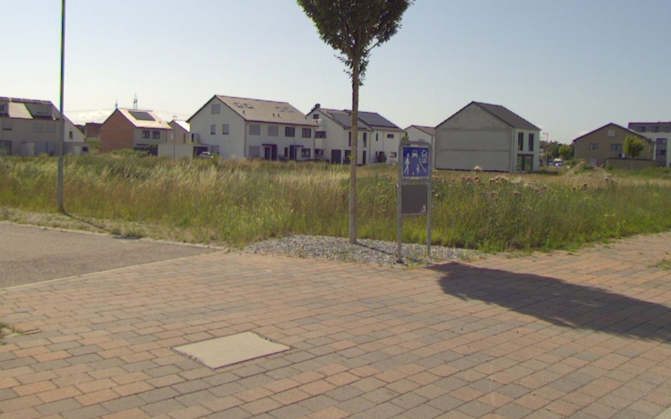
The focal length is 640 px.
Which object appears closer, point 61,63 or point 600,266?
point 600,266

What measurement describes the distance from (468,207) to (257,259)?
4.35 m

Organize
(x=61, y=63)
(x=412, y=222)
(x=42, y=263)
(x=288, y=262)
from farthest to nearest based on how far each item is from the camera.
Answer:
(x=61, y=63)
(x=412, y=222)
(x=288, y=262)
(x=42, y=263)

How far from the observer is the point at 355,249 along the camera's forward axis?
948cm

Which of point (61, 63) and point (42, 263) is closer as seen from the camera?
point (42, 263)

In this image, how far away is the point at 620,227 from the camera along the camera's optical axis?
519 inches

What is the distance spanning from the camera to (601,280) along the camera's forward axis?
822cm

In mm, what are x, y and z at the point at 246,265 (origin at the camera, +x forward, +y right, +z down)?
(7950, -1115, 666)

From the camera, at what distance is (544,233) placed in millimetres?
11094

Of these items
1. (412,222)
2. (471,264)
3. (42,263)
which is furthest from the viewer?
(412,222)

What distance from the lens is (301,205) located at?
40.5 feet

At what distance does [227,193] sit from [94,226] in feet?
10.2

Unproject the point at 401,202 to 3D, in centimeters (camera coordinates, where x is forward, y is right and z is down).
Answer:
(878, 86, -10)

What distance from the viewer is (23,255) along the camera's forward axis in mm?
7861

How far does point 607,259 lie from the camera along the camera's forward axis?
388 inches

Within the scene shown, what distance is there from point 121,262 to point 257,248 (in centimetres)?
226

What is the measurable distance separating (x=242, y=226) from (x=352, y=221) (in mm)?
2093

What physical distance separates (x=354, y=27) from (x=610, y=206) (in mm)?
6870

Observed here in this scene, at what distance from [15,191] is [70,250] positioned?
8.08 metres

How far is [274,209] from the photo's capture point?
41.1 feet

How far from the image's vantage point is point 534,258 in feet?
30.7

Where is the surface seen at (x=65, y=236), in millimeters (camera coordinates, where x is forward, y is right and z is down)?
(9954, -4344, 440)

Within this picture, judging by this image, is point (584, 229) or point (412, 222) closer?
point (412, 222)
